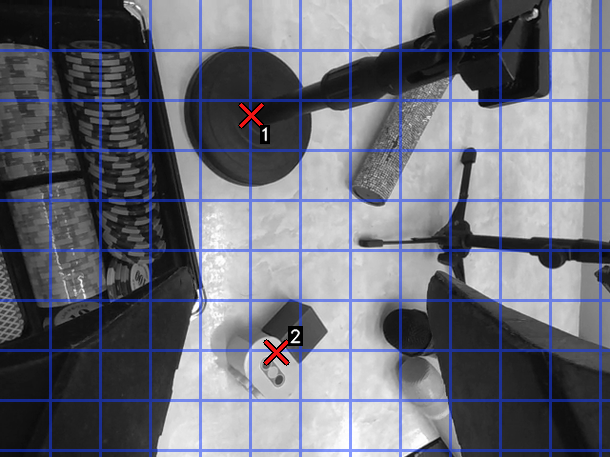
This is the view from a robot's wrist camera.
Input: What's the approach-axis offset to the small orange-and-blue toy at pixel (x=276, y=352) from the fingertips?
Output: about 5.6 centimetres
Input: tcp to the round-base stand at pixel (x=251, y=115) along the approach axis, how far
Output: about 19.1 centimetres
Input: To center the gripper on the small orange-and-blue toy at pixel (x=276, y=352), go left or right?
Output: left
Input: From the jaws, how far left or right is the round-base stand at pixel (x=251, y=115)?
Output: 4.3 centimetres left
